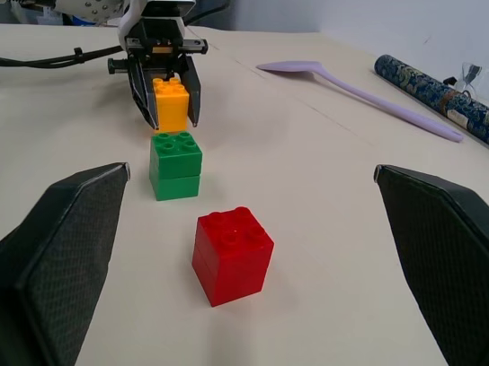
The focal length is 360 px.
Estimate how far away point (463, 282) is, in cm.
6.5
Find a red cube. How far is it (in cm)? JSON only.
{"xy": [234, 247], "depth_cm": 17.6}
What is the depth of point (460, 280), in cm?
6.6
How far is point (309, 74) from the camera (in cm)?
58.3
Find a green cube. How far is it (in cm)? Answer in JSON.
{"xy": [174, 152], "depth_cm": 24.3}
